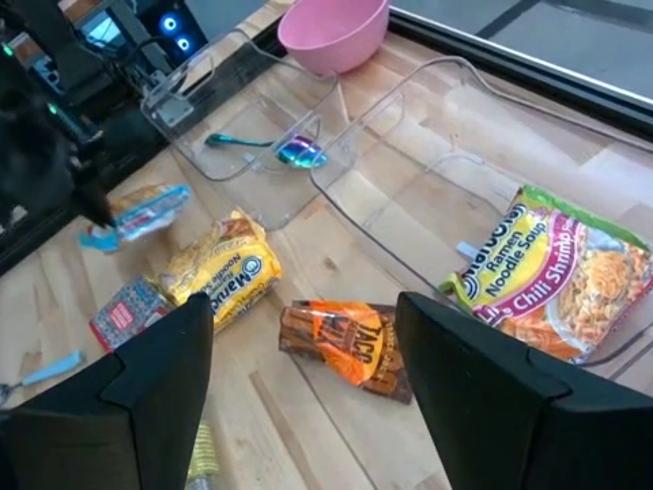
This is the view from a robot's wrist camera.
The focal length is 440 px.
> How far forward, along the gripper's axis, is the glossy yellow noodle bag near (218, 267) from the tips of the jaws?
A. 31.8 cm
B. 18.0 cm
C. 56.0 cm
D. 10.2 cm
A
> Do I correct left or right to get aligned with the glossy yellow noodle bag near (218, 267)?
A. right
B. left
B
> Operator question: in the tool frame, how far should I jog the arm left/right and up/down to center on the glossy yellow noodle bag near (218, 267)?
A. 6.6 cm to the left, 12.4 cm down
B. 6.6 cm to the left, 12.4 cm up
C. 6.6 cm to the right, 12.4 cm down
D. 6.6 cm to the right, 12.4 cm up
A
